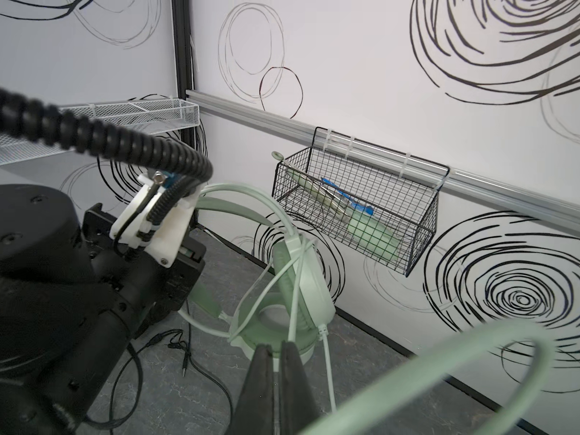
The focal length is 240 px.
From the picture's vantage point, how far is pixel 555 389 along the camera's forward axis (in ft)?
1.728

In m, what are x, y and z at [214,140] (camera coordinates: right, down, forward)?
(-0.244, -0.230, 0.756)

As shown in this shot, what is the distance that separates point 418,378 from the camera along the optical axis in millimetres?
66

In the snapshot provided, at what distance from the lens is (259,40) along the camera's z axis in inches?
21.86

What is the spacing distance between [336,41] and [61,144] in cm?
52.6

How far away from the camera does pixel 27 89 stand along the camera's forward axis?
412 mm

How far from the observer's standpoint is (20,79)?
40.0cm

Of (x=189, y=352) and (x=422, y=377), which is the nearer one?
(x=422, y=377)

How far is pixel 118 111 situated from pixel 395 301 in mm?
792

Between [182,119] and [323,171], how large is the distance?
40.4 centimetres

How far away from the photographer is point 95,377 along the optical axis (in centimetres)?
13.7

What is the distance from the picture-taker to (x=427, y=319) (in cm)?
61.2

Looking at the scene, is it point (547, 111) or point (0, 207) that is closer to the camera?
point (0, 207)

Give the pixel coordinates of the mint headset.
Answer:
[295,286]

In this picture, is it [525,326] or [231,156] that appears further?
[231,156]

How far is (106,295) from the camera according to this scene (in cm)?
15.0

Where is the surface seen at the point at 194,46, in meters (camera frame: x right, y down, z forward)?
(-0.264, -0.441, 0.647)

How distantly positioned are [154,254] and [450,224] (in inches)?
21.24
